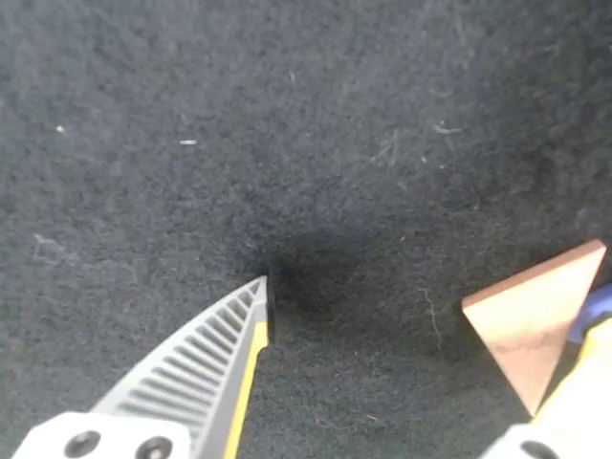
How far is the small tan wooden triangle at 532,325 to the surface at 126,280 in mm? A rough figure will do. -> ~109 millimetres.
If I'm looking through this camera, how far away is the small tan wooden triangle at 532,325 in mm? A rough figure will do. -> ~117 millimetres.
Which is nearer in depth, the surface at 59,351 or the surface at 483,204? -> The surface at 483,204.
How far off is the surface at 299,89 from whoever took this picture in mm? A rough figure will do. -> ~89 millimetres.
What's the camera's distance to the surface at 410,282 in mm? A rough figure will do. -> ~115 millimetres.
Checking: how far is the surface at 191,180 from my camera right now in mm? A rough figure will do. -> ~100 millimetres.
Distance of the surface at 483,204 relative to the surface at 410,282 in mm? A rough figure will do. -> ~28 millimetres.
